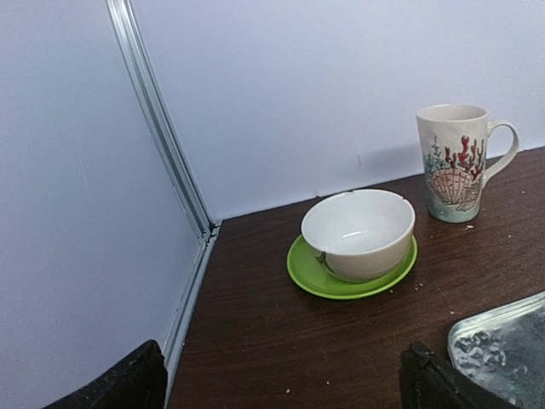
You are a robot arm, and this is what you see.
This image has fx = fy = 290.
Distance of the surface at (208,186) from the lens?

The camera is separated from the surface at (208,186) by 52.5 centimeters.

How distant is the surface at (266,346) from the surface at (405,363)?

The segment joining the surface at (405,363) and the surface at (266,346) has a length of 19.4 centimeters.

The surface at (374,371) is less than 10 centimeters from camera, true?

No

